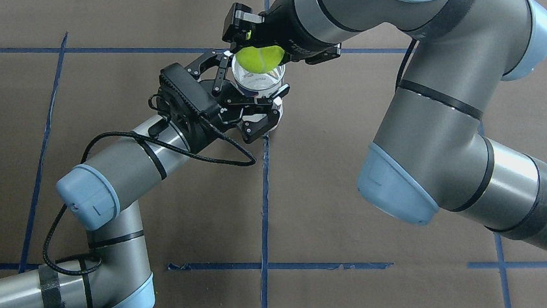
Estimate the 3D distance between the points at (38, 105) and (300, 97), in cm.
49.2
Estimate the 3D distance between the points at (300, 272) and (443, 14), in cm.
53.9
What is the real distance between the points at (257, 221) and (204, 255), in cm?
10.5
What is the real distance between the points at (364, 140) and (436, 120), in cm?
46.5
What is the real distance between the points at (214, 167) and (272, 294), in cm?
23.5
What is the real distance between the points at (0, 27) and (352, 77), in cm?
71.0
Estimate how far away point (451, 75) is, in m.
0.370
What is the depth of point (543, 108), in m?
0.858
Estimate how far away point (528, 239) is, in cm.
41.3
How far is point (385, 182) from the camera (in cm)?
38.2
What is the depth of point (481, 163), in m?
0.382
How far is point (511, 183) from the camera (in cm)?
38.6
